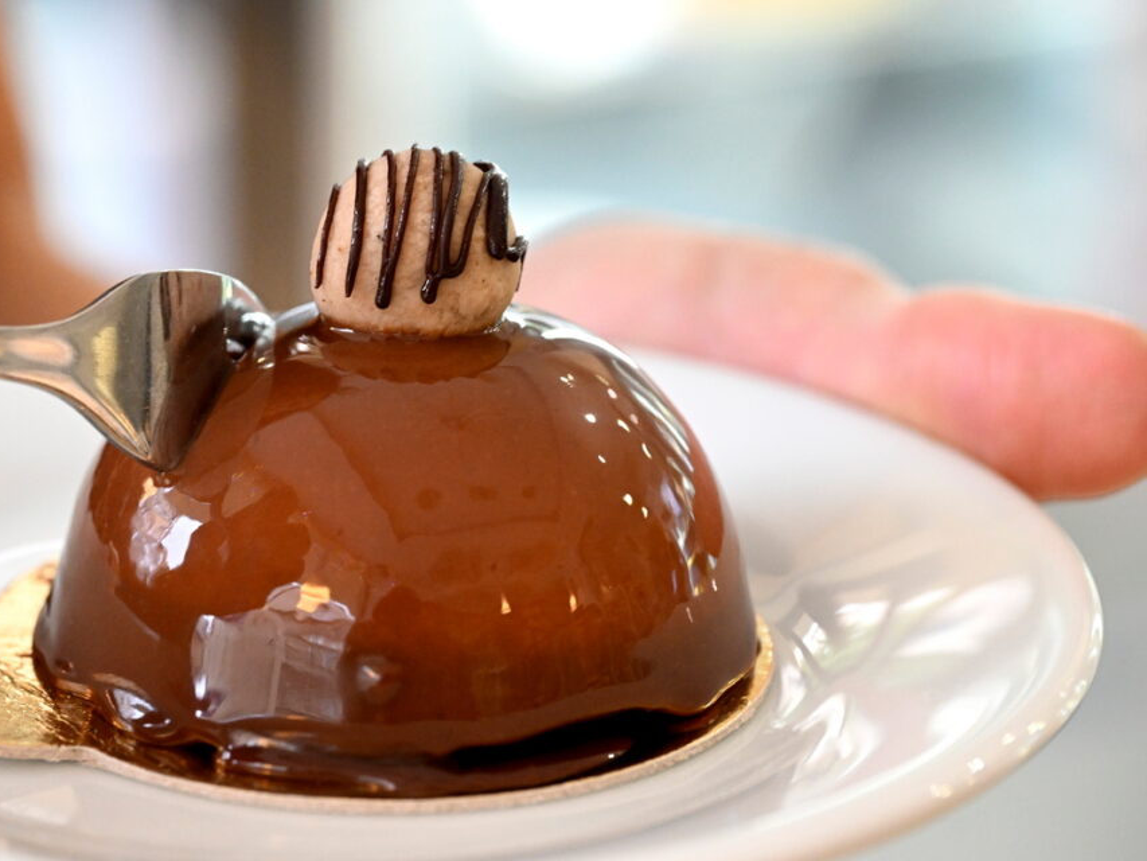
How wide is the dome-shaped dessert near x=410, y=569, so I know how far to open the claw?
About 7 cm
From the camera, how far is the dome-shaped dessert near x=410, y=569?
About 25 cm
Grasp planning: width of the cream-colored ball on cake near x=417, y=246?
About 2 cm
